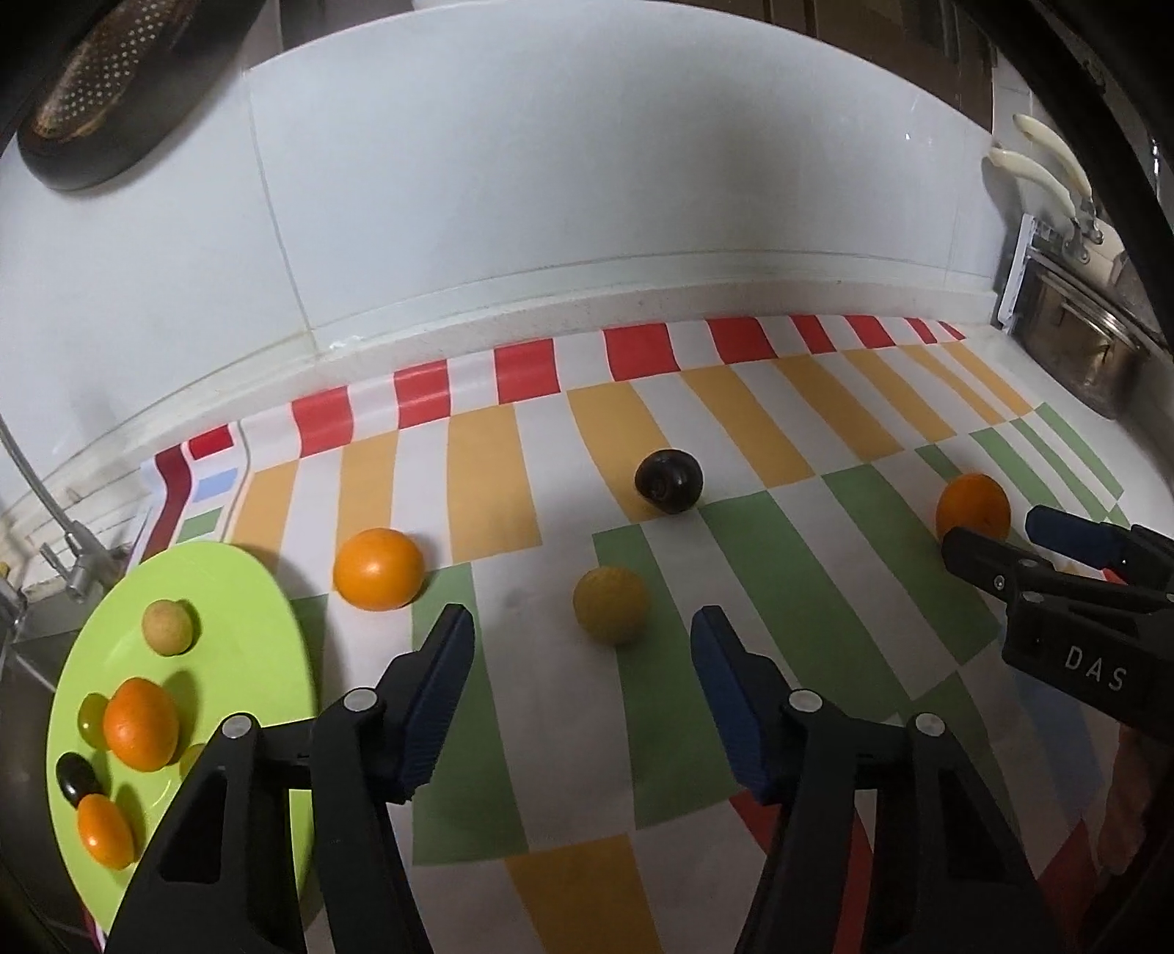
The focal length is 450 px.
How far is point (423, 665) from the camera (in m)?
0.085
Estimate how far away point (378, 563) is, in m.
0.152
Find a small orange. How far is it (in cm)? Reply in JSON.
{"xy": [379, 569], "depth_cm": 15.2}
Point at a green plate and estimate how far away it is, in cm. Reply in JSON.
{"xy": [243, 646], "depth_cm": 13.9}
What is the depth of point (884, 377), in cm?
26.4
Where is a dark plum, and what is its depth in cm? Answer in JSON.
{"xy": [668, 480], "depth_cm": 18.1}
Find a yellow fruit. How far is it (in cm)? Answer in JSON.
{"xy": [610, 605], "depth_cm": 14.2}
